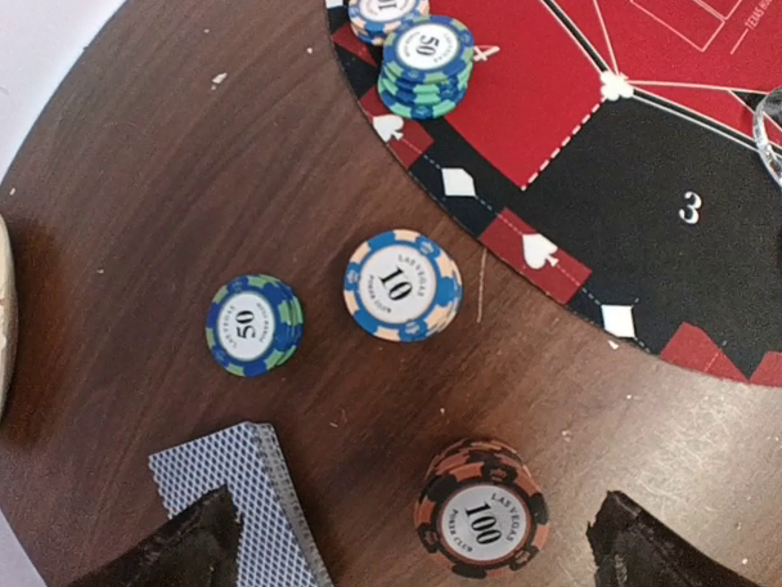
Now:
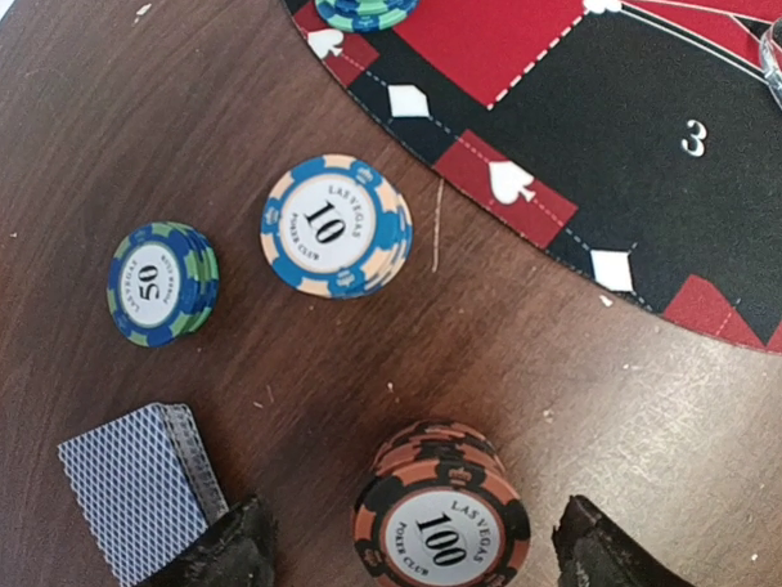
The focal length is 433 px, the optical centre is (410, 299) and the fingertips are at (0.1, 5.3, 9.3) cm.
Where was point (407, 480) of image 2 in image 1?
[459, 477]
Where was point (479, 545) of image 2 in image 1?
[510, 527]
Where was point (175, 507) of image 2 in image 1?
[259, 507]
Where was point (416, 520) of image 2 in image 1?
[465, 507]
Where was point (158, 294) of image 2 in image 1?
[254, 334]
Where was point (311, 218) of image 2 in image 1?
[385, 280]
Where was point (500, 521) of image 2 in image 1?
[527, 509]
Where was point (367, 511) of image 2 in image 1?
[428, 501]
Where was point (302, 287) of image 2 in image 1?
[378, 334]
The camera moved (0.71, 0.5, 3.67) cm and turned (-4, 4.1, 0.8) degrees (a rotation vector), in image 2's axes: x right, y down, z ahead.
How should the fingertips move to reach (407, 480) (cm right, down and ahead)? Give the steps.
Match in image 1: (459, 477)
Lens distortion: too large to triangulate
Depth ≈ 8.8 cm
Right of the camera ≈ -0.1 cm
Down from the camera ≈ 3.9 cm
Offset = (right, down, depth) − fingertips = (-0.1, 3.9, 8.8) − (0.1, 5.3, 9.3) = (-0.2, -1.4, -0.5) cm
If I closed now, would that point be between the fingertips? maybe
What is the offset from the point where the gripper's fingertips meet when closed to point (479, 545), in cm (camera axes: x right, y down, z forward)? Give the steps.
Match in image 1: (510, 527)
Lens distortion: significant, but it mostly cancels in the depth
Corrected for the turn = (510, 527) rotated by (4, -4.1, -0.8) degrees = (478, 486)
Shift in y = 486 − 545 = -59 px
Pixels from centre = 486 − 299 = 187 px
Depth = (focal length × move down − pixels from centre × move ahead) ÷ shift = (433 × 0.5 − 187 × 3.67) ÷ (-59) = (216.5 − 686.29) ÷ (-59) = -469.79 ÷ (-59) = 8.0 cm
Right of the camera ≈ 1.4 cm
Down from the camera ≈ 5.1 cm
Offset = (right, down, depth) − fingertips = (1.4, 5.1, 8.0) − (0.1, 5.3, 9.3) = (1.3, -0.2, -1.3) cm
If I closed now, would that point be between the fingertips? yes
